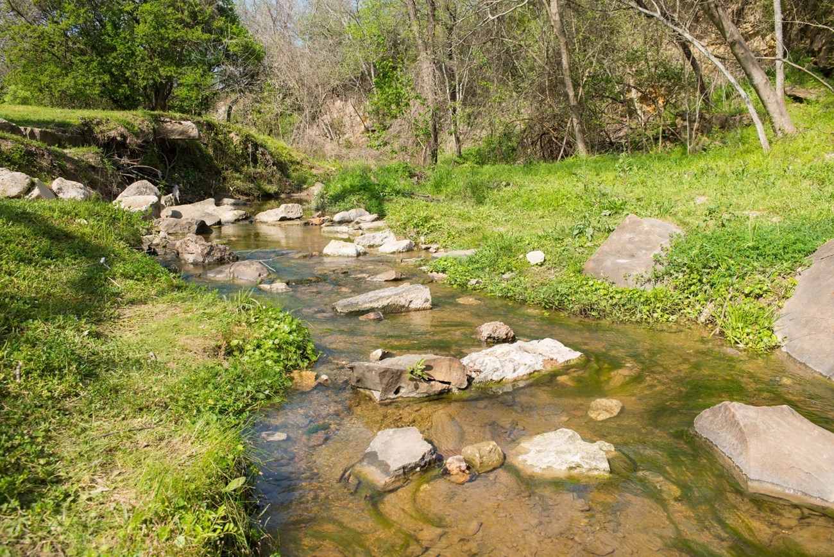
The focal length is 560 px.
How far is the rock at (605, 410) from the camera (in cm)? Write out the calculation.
Edges: (588, 409), (621, 408)
True span ~ 26.0 cm
Span in pixels = sqrt((621 - 588)**2 + (409 - 408)**2) = 33 px
Depth = focal length * true span / span in pixels = 560 * 26.0 / 33 = 441.2 cm
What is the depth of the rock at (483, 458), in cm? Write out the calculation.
Edges: (466, 461), (502, 450)
True span ~ 25.1 cm
Span in pixels = sqrt((502 - 466)**2 + (461 - 450)**2) = 38 px
Depth = focal length * true span / span in pixels = 560 * 25.1 / 38 = 369.9 cm
